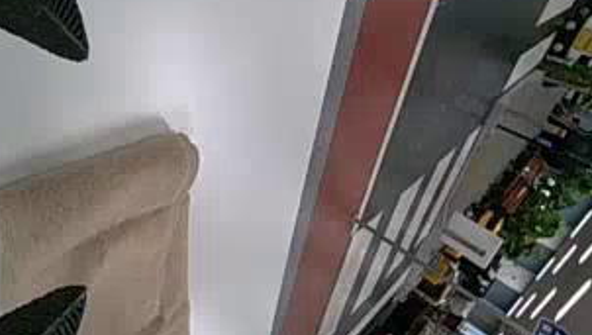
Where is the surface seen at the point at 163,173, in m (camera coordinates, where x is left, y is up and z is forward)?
(0.115, -0.005, 0.359)

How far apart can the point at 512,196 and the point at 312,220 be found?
23.889ft

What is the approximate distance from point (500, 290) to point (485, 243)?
145.93 inches

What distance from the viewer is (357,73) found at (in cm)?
246.4

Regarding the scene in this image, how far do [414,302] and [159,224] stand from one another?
325.90 inches

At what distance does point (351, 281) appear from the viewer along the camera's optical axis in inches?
182.40

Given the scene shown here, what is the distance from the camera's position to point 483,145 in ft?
20.778

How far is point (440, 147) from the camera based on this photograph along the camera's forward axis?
4.708 meters

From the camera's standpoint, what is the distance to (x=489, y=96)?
5259 mm

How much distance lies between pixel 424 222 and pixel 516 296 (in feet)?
16.902

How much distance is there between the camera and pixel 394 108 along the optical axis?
10.475ft

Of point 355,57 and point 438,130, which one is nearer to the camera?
point 355,57

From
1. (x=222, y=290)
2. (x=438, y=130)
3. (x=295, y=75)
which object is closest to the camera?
(x=295, y=75)

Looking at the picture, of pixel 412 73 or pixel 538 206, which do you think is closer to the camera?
pixel 412 73

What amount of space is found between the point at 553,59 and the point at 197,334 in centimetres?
800.3

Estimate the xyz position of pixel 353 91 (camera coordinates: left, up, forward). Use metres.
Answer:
(-0.331, 0.448, 2.533)

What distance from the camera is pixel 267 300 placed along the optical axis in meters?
0.799

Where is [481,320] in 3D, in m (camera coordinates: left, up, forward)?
(-3.586, -2.987, 8.542)

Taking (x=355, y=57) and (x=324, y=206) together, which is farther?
(x=324, y=206)

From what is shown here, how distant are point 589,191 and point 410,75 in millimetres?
7511

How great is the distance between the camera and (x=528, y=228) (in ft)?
28.883

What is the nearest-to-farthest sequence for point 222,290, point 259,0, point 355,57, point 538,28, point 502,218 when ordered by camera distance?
point 259,0, point 222,290, point 355,57, point 538,28, point 502,218

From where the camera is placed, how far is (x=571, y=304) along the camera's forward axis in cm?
677.1
